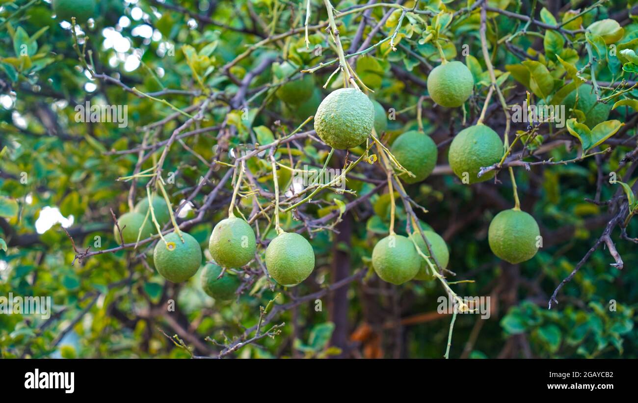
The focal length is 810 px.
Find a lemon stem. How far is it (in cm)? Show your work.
Position in the image: (389, 190)
Opposite edges: (381, 148), (393, 234)
Size in pixels = sqrt((393 - 381)**2 + (234 - 148)**2) = 87 px
True size ~ 10.2 cm
Depth = focal length * true size / size in pixels = 810 * 10.2 / 87 = 95.0 cm
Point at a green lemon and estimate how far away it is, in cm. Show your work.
Position in the image: (344, 119)
Opposite edges: (325, 143), (364, 94)
Size in pixels = sqrt((364 - 325)**2 + (143 - 94)**2) = 63 px
True size ~ 6.1 cm
Depth = focal length * true size / size in pixels = 810 * 6.1 / 63 = 78.4 cm
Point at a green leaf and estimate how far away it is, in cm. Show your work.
Position in the image: (539, 78)
Opposite edges: (531, 60), (546, 96)
Size in pixels = sqrt((546 - 531)**2 + (96 - 60)**2) = 39 px
True size ~ 4.8 cm
Depth = focal length * true size / size in pixels = 810 * 4.8 / 39 = 99.7 cm
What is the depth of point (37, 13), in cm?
128.9
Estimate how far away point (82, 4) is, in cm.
120.4
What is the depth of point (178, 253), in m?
0.919
